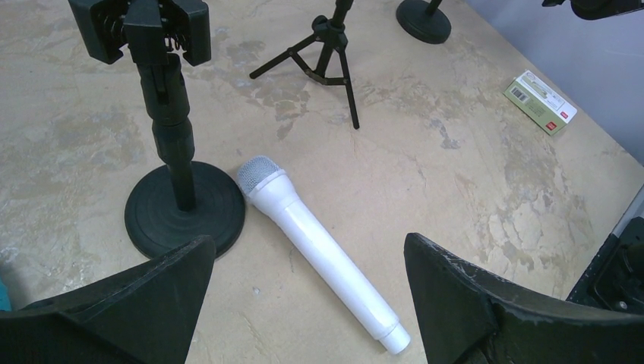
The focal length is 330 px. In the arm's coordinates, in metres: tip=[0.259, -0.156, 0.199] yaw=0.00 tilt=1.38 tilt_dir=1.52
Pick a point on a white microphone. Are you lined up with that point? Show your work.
White microphone: pixel (266, 187)
Spot straight below the gripper: (265, 312)
Error right in the image ≈ -0.013 m
Error up in the image ≈ 0.105 m
Image right, in the arm's axes = (cos(yaw), sin(yaw)) = (cos(0.00), sin(0.00)) = (1.000, 0.000)
Image up, in the arm's axes = (-sin(yaw), cos(yaw)) = (0.000, 1.000)
Move = error right × image right + error up × image up = -0.013 × (1.000, 0.000) + 0.105 × (0.000, 1.000) = (-0.013, 0.105) m
Target = tip + move = (0.259, -0.156) + (-0.013, 0.105) = (0.246, -0.051) m
Distance to move = √((-0.013)² + 0.105²) = 0.106 m
Lined up (within 0.02 m)? 0.106 ≥ 0.02, so no
